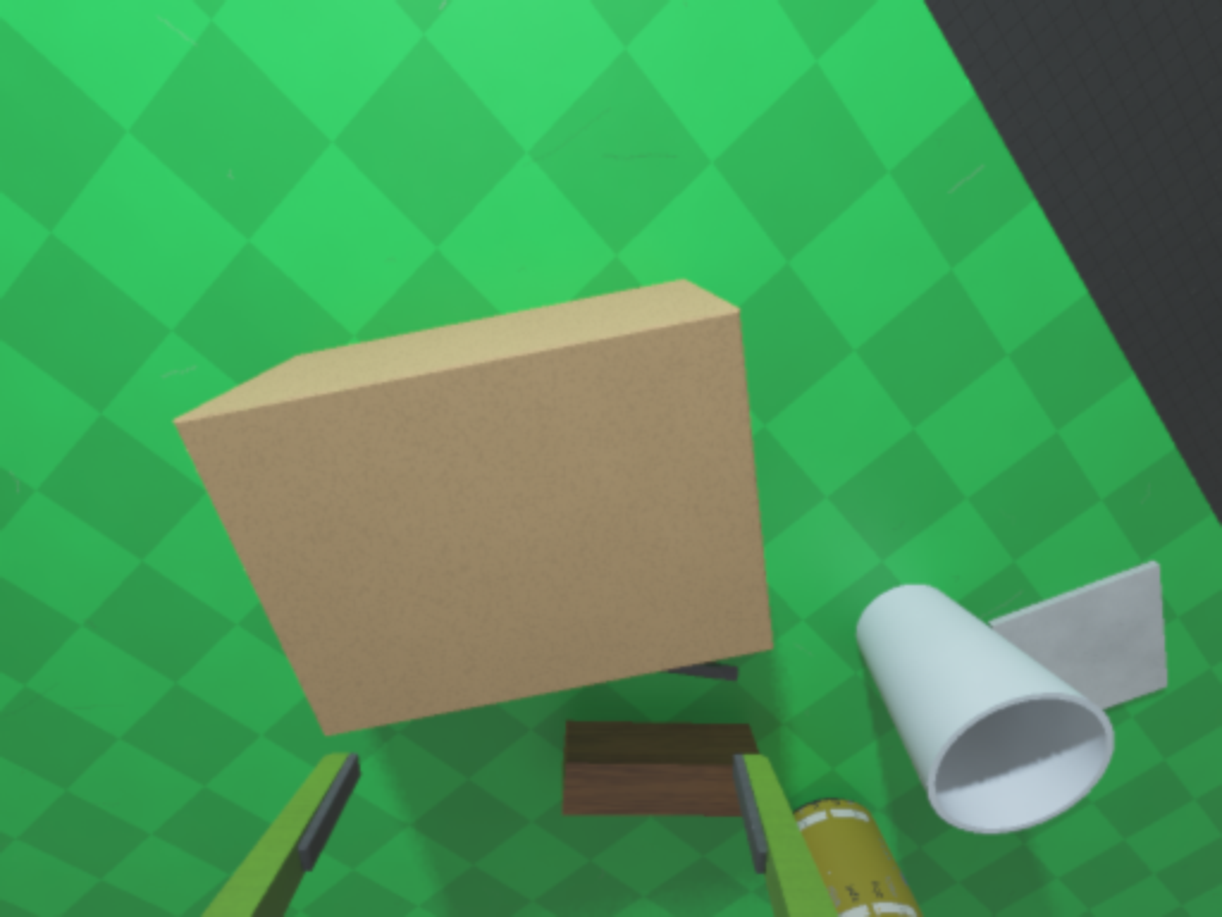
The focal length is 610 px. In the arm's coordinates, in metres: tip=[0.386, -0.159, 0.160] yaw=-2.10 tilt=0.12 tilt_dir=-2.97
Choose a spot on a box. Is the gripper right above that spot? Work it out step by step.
Box: pixel (497, 505)
Spot straight below the gripper: (554, 525)
Error right in the picture ≈ -0.018 m
Error up in the picture ≈ 0.008 m
Picture right, in the arm's axes = (cos(yaw), sin(yaw)) = (cos(-2.10), sin(-2.10)) = (-0.505, -0.863)
Picture up, in the arm's axes = (-sin(yaw), cos(yaw)) = (0.863, -0.505)
Move = error right × picture right + error up × picture up = -0.018 × (-0.505, -0.863) + 0.008 × (0.863, -0.505) = (0.016, 0.011) m
Goal = tip + move = (0.386, -0.159) + (0.016, 0.011) = (0.402, -0.148) m
Distance to move = √(0.016² + 0.011²) = 0.019 m
Lined up (within 0.02 m)? 0.019 < 0.02, so yes
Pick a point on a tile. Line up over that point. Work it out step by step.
Tile: pixel (1099, 636)
Spot straight below the gripper: (554, 525)
Error right in the picture ≈ 0.306 m
Error up in the picture ≈ -0.131 m
Picture right, in the arm's axes = (cos(yaw), sin(yaw)) = (cos(-2.10), sin(-2.10)) = (-0.505, -0.863)
Picture up, in the arm's axes = (-sin(yaw), cos(yaw)) = (0.863, -0.505)
Move = error right × picture right + error up × picture up = 0.306 × (-0.505, -0.863) + (-0.131) × (0.863, -0.505) = (-0.268, -0.198) m
Goal = tip + move = (0.386, -0.159) + (-0.268, -0.198) = (0.118, -0.357) m
Distance to move = √((-0.268)² + (-0.198)²) = 0.333 m
Already lined up (within 0.02 m)? 0.333 ≥ 0.02, so no
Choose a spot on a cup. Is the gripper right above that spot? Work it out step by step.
Cup: pixel (963, 684)
Spot straight below the gripper: (554, 525)
Error right in the picture ≈ 0.169 m
Error up in the picture ≈ -0.089 m
Picture right, in the arm's axes = (cos(yaw), sin(yaw)) = (cos(-2.10), sin(-2.10)) = (-0.505, -0.863)
Picture up, in the arm's axes = (-sin(yaw), cos(yaw)) = (0.863, -0.505)
Move = error right × picture right + error up × picture up = 0.169 × (-0.505, -0.863) + (-0.089) × (0.863, -0.505) = (-0.162, -0.101) m
Goal = tip + move = (0.386, -0.159) + (-0.162, -0.101) = (0.224, -0.260) m
Distance to move = √((-0.162)² + (-0.101)²) = 0.191 m
Lined up (within 0.02 m)? 0.191 ≥ 0.02, so no
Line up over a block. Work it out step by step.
Block: pixel (652, 767)
Spot straight below the gripper: (554, 525)
Error right in the picture ≈ 0.045 m
Error up in the picture ≈ -0.182 m
Picture right, in the arm's axes = (cos(yaw), sin(yaw)) = (cos(-2.10), sin(-2.10)) = (-0.505, -0.863)
Picture up, in the arm's axes = (-sin(yaw), cos(yaw)) = (0.863, -0.505)
Move = error right × picture right + error up × picture up = 0.045 × (-0.505, -0.863) + (-0.182) × (0.863, -0.505) = (-0.180, 0.053) m
Goal = tip + move = (0.386, -0.159) + (-0.180, 0.053) = (0.206, -0.106) m
Distance to move = √((-0.180)² + 0.053²) = 0.188 m
Already lined up (within 0.02 m)? 0.188 ≥ 0.02, so no
